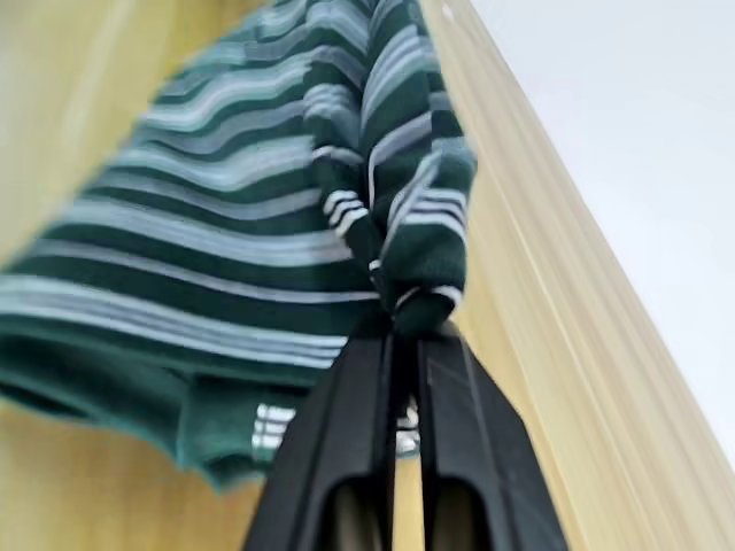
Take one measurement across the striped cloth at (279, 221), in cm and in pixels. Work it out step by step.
True span ≈ 16.3 cm
Edges: (51, 415), (442, 84)
Apparent span = √((442 - 51)² + (415 - 84)²) = 512 px
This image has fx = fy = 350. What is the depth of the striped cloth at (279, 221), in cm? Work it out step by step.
Distance = focal length × true span / apparent span = 350 × 16.3 / 512 = 11.1 cm
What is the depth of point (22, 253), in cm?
11.4
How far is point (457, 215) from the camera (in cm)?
8.0
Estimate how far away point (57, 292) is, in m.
0.109
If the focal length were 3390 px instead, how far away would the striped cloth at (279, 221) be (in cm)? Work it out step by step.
Distance = focal length × true span / apparent span = 3390 × 16.3 / 512 = 107.9 cm
